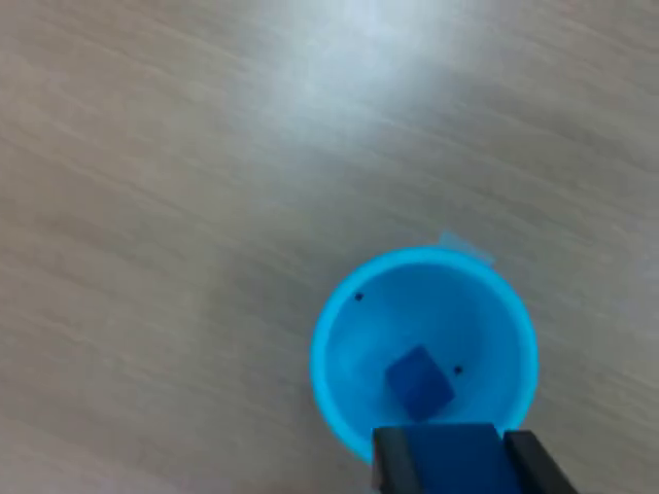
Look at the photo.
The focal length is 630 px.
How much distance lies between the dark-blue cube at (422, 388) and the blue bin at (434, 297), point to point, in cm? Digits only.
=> 4.9
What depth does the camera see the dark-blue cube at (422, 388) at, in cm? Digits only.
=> 32.6
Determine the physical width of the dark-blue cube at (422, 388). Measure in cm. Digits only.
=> 2.7
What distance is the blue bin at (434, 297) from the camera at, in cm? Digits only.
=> 34.1
